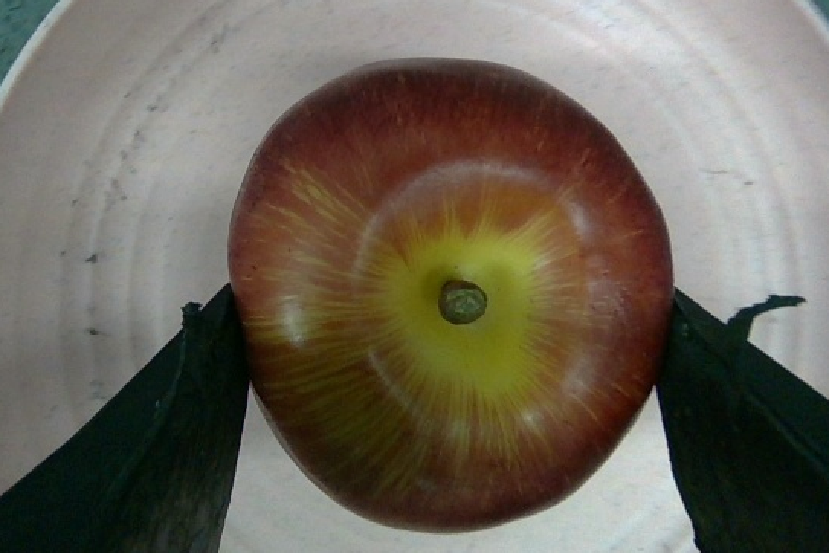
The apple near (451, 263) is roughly 6.5 cm across.
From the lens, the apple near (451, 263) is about 8.9 cm away.
